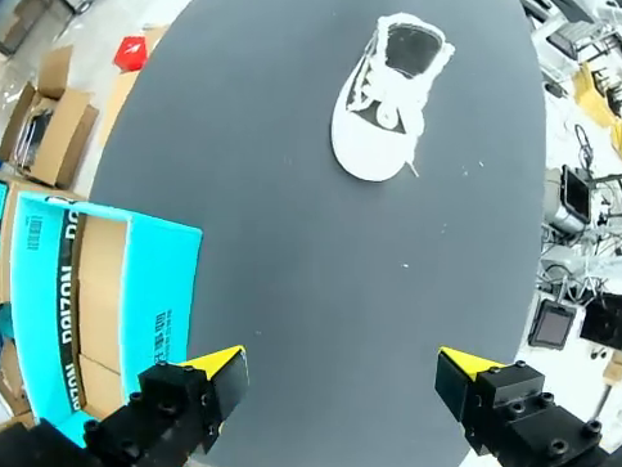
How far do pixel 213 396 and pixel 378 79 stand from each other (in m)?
0.28

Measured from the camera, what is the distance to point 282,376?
0.30m

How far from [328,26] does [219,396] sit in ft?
1.48

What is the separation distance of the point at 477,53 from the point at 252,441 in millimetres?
713

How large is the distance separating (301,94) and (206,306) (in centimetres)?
28.8

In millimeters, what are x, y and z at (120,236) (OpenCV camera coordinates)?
(-259, -3, 302)

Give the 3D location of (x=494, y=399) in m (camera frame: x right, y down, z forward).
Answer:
(0.052, 0.048, 0.054)

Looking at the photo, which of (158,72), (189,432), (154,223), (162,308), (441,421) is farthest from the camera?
(158,72)

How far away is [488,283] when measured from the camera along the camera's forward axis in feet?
1.01

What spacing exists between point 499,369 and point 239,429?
1.183 feet

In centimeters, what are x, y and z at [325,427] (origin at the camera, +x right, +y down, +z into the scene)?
(1.3, 25.8, 29.6)

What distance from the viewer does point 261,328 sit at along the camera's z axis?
0.30m

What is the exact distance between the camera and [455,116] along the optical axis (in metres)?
0.32

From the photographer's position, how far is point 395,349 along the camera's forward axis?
0.30 m

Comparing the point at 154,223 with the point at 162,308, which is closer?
the point at 154,223

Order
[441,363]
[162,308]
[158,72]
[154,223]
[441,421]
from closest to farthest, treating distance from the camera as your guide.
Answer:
[441,363] → [154,223] → [162,308] → [441,421] → [158,72]

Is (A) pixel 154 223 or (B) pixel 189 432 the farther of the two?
(A) pixel 154 223

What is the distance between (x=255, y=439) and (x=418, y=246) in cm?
34.5

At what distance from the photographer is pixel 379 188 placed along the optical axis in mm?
312

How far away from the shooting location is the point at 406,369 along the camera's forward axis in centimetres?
30.1

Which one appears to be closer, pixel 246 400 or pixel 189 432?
pixel 189 432

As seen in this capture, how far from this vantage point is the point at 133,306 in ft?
0.57

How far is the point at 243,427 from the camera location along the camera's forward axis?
296 millimetres
